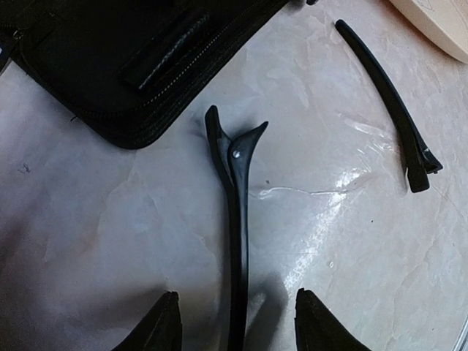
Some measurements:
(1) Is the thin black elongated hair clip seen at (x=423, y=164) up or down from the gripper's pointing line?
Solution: It's up.
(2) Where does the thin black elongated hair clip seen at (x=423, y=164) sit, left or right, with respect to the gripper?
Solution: right
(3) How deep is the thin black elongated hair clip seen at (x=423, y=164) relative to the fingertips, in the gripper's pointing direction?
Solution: Roughly 4.5 centimeters ahead of the tips.
